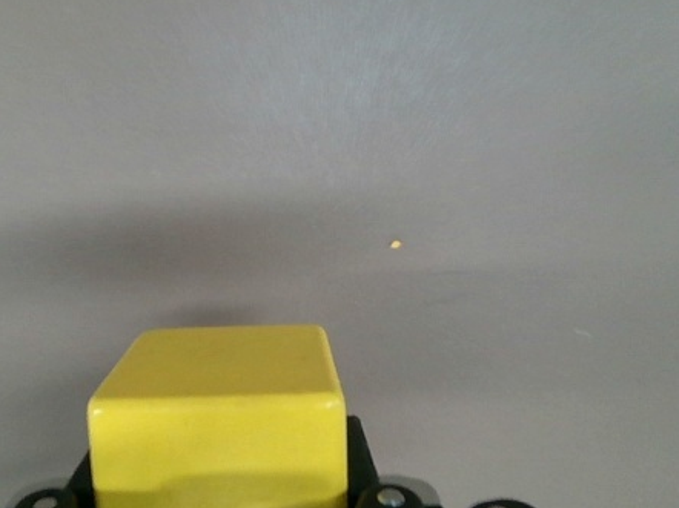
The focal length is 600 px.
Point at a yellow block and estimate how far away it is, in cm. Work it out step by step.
Location: (218, 433)
Edge pixels: (93, 464), (347, 458)
Span in the image = sqrt((347 - 93)^2 + (464 - 458)^2) = 254 px
Real span ≈ 4.9 cm
Distance from the camera = focal length * real span / span in the image = 600 * 4.9 / 254 = 11.6 cm
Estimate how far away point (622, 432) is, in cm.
22.7
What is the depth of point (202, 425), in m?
0.113
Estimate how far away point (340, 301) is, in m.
0.220
